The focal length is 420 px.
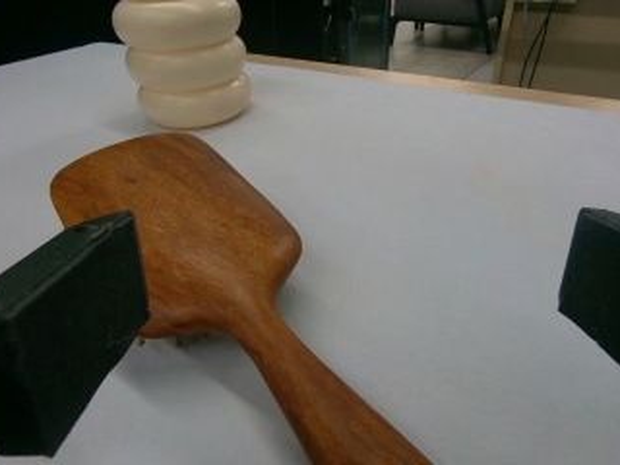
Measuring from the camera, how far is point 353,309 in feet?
0.634

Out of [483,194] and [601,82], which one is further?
[601,82]

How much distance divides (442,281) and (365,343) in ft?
0.177

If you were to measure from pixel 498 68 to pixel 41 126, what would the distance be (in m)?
1.447

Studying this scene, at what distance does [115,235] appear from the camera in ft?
0.256

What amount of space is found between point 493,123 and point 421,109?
66mm

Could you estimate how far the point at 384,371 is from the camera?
0.165m

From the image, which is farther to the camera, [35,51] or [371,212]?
[35,51]

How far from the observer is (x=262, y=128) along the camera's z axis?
0.367m

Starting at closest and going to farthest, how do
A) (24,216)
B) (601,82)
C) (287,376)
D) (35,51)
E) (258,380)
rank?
1. (287,376)
2. (258,380)
3. (24,216)
4. (35,51)
5. (601,82)

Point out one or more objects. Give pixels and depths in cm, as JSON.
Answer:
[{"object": "hairbrush", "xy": [204, 281], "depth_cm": 16.1}]

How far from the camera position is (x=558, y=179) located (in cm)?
26.9

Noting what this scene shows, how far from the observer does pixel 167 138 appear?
0.759ft

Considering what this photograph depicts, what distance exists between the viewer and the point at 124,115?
41.7 cm

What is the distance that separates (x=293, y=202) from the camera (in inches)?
10.62

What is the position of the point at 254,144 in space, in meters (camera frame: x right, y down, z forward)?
(-0.045, -0.072, 0.344)

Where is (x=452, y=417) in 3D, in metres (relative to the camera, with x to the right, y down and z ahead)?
(0.051, 0.066, 0.148)

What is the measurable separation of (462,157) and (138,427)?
26.0 cm
